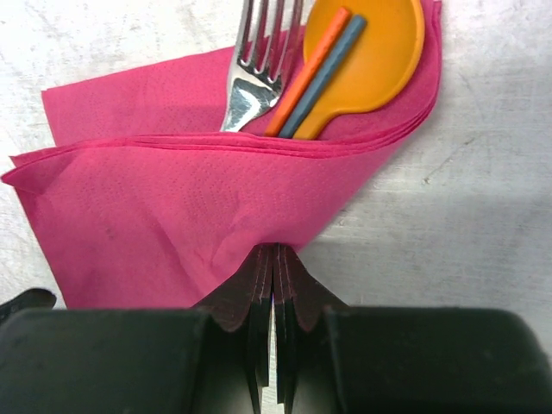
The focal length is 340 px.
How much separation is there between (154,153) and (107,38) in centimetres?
7.7

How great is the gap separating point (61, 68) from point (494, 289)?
0.233 meters

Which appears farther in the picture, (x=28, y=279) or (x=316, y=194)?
(x=28, y=279)

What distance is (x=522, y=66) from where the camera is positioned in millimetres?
104

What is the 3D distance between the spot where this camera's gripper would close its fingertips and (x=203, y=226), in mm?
30

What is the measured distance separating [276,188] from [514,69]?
8.6cm

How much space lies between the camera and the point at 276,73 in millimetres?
131

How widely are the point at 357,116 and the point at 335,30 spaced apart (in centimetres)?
3.0

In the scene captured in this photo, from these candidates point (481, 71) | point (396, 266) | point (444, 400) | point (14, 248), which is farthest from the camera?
point (14, 248)

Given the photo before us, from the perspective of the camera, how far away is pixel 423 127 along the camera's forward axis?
119 millimetres

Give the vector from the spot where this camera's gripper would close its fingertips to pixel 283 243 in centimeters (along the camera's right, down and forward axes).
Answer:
(0.7, -0.3, -0.7)

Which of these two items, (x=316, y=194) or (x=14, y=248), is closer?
(x=316, y=194)

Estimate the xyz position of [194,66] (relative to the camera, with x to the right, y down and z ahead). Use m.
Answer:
(-0.035, -0.062, 0.150)

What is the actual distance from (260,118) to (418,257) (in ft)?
0.276

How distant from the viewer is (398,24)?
107 millimetres

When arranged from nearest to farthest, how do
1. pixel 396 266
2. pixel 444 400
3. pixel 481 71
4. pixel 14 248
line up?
1. pixel 444 400
2. pixel 481 71
3. pixel 396 266
4. pixel 14 248

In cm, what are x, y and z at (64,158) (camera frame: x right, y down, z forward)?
(-9.0, -2.0, 14.4)

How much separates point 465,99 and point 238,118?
84 mm

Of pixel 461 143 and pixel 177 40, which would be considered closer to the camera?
pixel 461 143

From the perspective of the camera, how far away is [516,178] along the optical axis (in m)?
0.112

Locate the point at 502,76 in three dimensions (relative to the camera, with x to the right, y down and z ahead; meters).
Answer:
(0.072, -0.041, 0.106)

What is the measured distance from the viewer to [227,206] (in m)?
0.142

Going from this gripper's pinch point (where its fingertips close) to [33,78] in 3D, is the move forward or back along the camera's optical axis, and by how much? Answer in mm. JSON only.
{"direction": "forward", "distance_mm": 48}

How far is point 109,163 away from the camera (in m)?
0.145

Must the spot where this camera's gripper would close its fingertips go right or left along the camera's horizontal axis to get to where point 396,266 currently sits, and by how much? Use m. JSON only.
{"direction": "right", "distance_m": 0.052}

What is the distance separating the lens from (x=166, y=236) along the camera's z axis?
0.158 meters

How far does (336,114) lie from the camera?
124 millimetres
